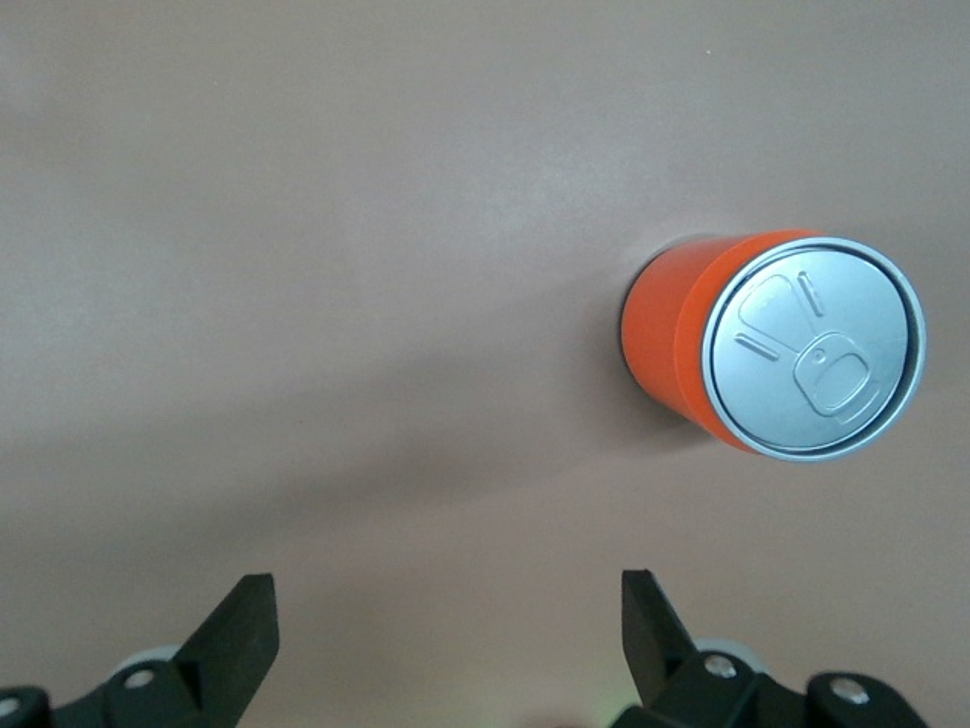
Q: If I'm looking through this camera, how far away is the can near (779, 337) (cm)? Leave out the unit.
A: 42.5
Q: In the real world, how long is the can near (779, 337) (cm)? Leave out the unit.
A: 24.8
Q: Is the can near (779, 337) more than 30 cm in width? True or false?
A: false
